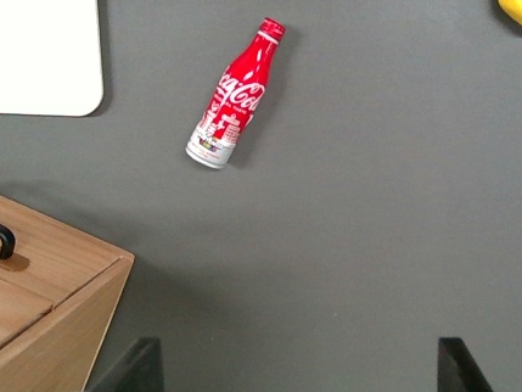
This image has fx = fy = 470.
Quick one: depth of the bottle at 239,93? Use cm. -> 53.9 cm.
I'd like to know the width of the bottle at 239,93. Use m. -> 0.052 m.
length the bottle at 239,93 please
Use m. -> 0.188 m.
